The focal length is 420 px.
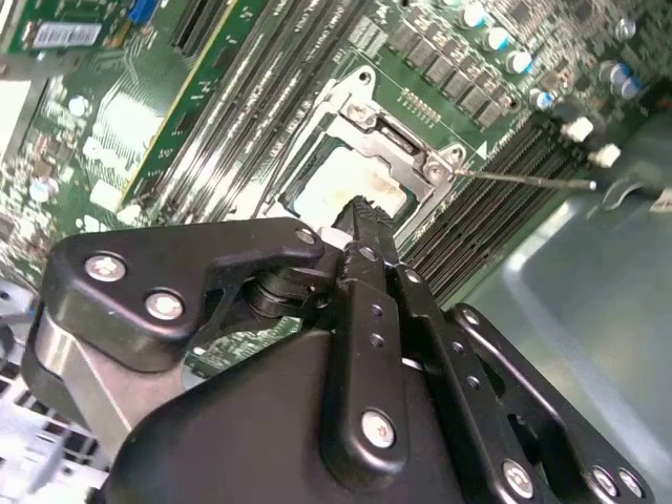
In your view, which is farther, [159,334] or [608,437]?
[608,437]

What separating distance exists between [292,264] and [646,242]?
150 millimetres

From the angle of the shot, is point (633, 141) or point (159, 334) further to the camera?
point (633, 141)

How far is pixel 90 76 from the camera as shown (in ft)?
0.568

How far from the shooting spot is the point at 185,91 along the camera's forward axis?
150mm

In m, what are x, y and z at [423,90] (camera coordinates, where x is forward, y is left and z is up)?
(0.182, -0.039, 0.070)

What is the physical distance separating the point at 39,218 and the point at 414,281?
0.613 feet

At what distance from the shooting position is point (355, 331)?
3.22 inches

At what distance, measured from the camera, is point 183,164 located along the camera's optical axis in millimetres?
189

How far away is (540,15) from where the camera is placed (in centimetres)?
17.1

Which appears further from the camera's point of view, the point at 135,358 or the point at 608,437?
the point at 608,437

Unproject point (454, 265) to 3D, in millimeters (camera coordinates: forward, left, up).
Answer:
(224, -64, -8)

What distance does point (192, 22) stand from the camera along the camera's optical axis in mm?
159

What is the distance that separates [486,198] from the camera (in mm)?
206

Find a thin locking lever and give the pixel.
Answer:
[525,177]

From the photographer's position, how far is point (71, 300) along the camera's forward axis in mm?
64

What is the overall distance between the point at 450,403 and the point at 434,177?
0.135 meters

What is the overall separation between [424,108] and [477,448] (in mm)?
153
